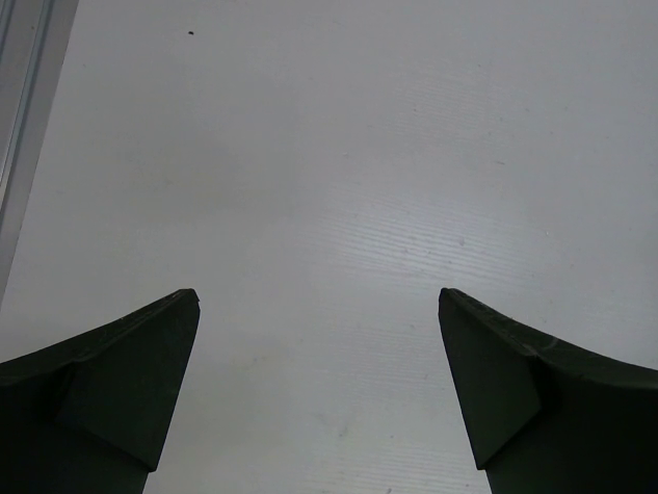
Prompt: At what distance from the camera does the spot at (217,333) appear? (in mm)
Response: 333

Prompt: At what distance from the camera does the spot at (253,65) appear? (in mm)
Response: 363

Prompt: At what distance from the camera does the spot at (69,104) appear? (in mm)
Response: 335

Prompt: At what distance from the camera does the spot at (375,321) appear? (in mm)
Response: 355

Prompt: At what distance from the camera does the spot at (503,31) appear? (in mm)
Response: 408

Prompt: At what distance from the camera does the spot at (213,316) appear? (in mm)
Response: 334

